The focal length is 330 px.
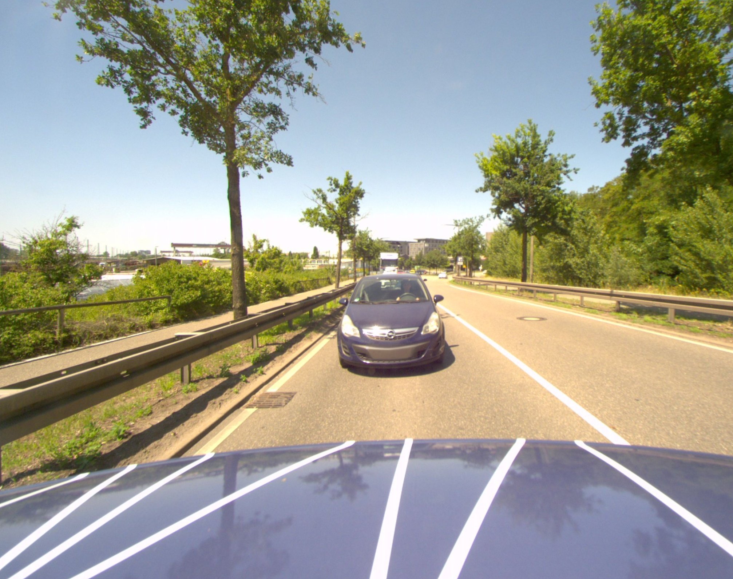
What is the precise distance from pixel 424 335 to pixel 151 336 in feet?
24.0

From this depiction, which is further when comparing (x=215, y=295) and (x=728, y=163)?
(x=215, y=295)

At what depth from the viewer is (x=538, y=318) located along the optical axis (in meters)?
10.0

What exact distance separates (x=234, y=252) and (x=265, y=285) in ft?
33.5

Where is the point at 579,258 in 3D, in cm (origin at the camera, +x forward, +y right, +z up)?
(2149, 1512, 215)

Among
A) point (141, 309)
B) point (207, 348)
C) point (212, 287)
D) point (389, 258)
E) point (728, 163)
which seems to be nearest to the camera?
point (207, 348)

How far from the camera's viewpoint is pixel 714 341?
5.75 metres

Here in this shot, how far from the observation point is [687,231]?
14.7 meters

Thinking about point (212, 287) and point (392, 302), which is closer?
point (392, 302)

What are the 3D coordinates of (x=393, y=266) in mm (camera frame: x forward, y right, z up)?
(44824, 3998, 3124)

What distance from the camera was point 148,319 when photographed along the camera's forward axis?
9849 millimetres

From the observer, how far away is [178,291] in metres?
10.6

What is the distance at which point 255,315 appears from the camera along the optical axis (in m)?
12.7

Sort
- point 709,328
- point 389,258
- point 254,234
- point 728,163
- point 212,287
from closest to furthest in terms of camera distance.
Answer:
point 728,163 → point 709,328 → point 212,287 → point 254,234 → point 389,258

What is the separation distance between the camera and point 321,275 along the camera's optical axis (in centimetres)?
3381

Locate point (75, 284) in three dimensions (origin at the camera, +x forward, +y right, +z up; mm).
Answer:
(15250, -11654, 258)

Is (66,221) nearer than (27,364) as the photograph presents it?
No

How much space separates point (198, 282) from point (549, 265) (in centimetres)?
2261

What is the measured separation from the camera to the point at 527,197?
53.2 ft

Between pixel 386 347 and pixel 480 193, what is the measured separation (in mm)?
16579

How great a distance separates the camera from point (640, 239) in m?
21.7

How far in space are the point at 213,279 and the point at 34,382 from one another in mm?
7741

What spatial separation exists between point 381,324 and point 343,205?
535 inches
